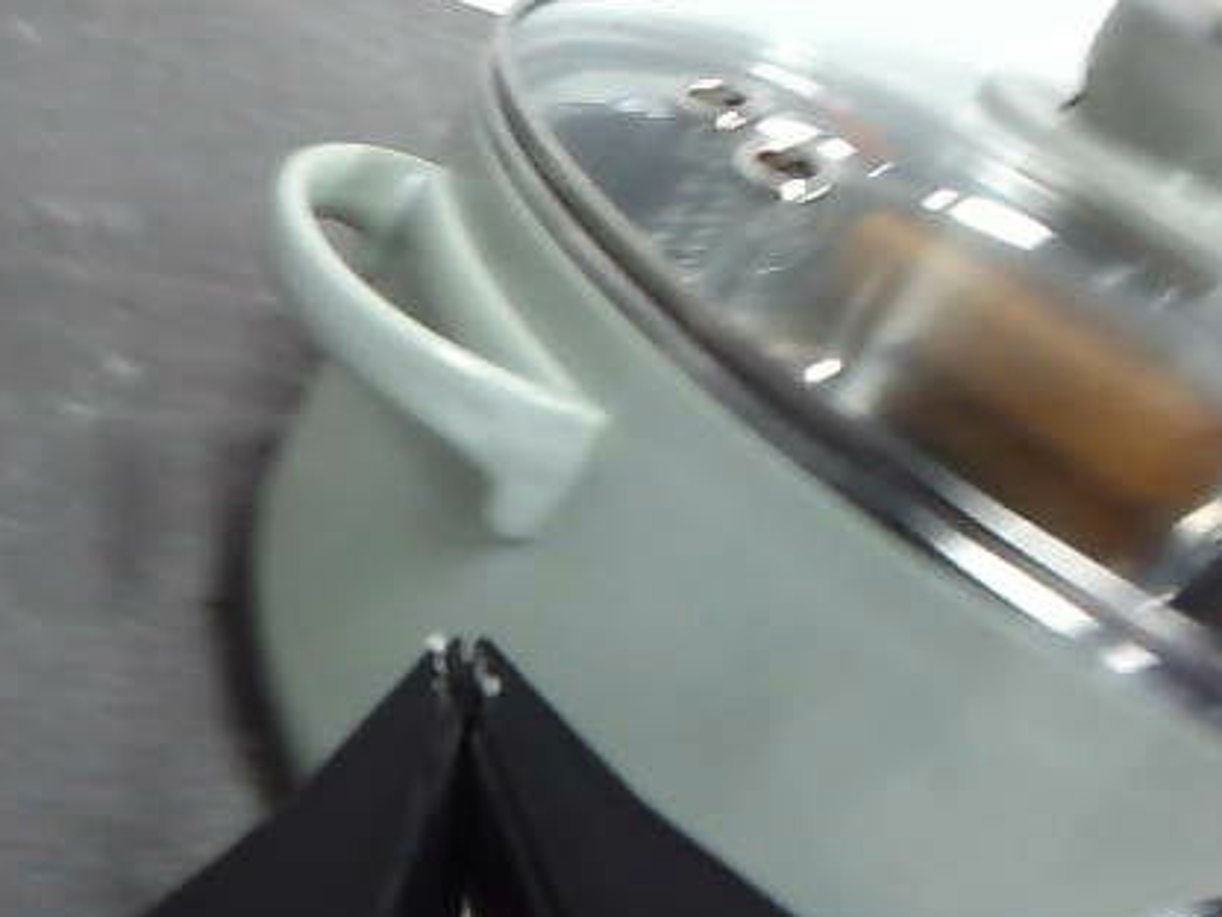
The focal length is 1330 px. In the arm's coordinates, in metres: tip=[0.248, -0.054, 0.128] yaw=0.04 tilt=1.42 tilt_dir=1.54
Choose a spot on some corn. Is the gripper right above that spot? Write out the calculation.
Corn: pixel (1047, 392)
Spot straight below the gripper: below the image
Offset right in the image ≈ 0.133 m
Offset up in the image ≈ 0.149 m
Image right, in the arm's axes = (cos(yaw), sin(yaw)) = (cos(0.04), sin(0.04)) = (0.999, 0.040)
Image up, in the arm's axes = (-sin(yaw), cos(yaw)) = (-0.040, 0.999)
Move = offset right * image right + offset up * image up = 0.133 * (0.999, 0.040) + 0.149 * (-0.040, 0.999) = (0.127, 0.154) m
Goal = tip + move = (0.248, -0.054) + (0.127, 0.154) = (0.375, 0.100) m
Distance to move = sqrt(0.127^2 + 0.154^2) = 0.200 m
Lined up (within 0.02 m)? 0.200 >= 0.02, so no
